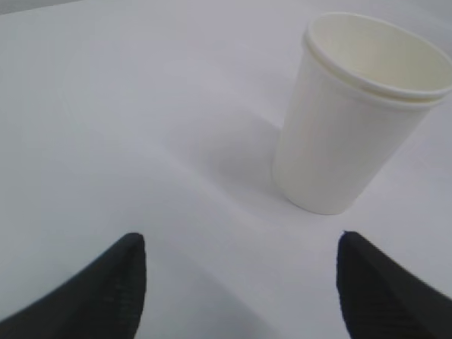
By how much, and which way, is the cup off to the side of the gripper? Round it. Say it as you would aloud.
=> Right by four centimetres
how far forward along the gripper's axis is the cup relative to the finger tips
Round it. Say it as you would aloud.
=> Five centimetres
